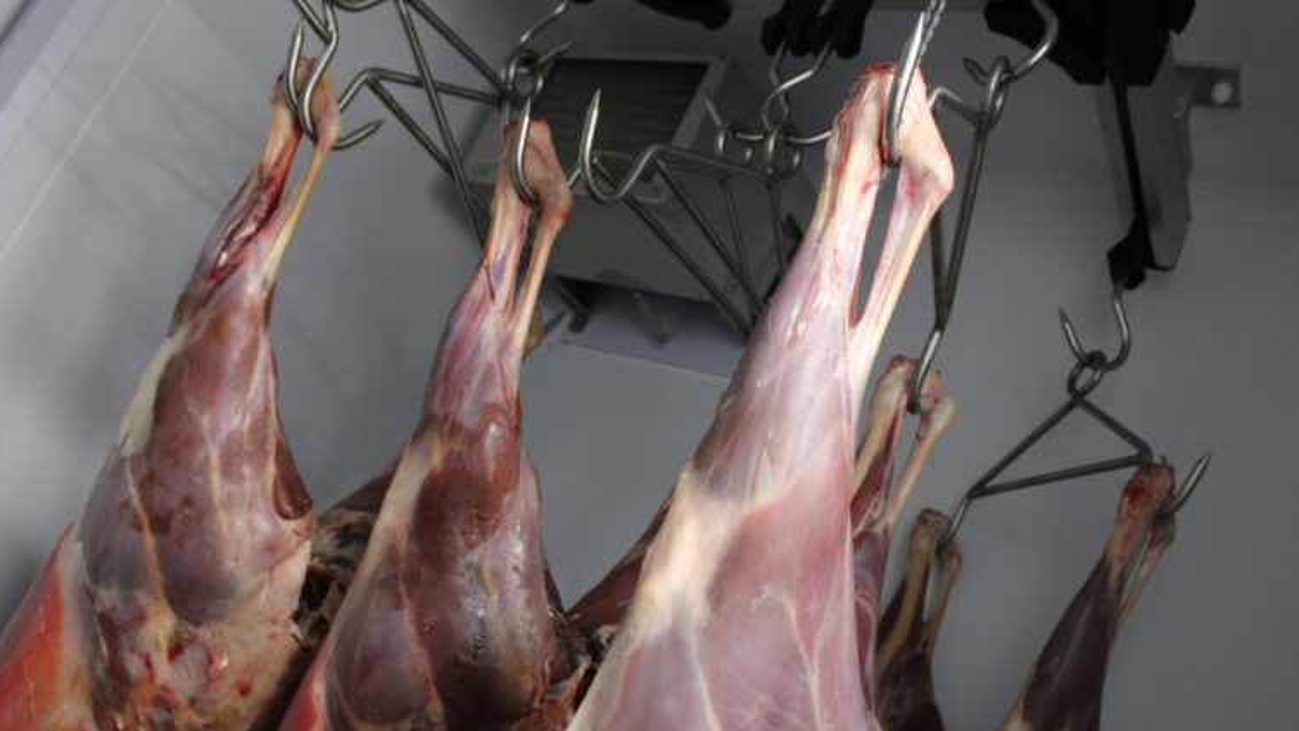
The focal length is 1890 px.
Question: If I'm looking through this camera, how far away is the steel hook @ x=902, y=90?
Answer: About 3.6 ft.

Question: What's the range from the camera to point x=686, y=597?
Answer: About 3.8 ft.

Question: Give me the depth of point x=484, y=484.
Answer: About 4.4 ft.

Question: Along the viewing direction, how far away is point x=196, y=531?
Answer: About 4.7 ft.

